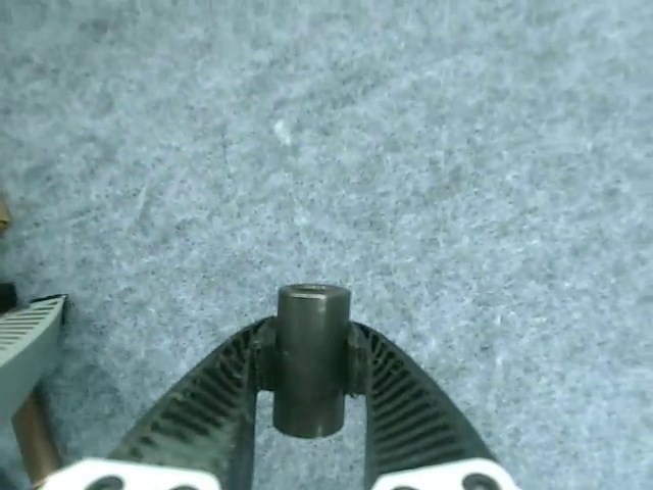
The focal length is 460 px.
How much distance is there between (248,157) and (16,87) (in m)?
0.094

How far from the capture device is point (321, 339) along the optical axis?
113 mm

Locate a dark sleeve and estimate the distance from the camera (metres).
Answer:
[311, 357], 0.113 metres

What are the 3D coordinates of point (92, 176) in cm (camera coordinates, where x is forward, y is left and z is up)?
(16.8, 8.9, 2.5)

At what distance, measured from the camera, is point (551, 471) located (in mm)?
148

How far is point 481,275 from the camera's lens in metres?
0.153

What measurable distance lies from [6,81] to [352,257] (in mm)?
147

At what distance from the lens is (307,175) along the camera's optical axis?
16.0cm

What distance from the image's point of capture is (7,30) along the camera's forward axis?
17.3 centimetres

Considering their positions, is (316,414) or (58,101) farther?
(58,101)

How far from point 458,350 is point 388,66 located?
9.9cm

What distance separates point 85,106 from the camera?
169 millimetres

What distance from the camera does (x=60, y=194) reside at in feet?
0.554

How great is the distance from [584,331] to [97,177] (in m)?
0.176

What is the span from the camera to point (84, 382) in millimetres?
166

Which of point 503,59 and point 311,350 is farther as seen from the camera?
point 503,59

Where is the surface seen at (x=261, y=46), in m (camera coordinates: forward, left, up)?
(0.163, 0.027, 0.070)
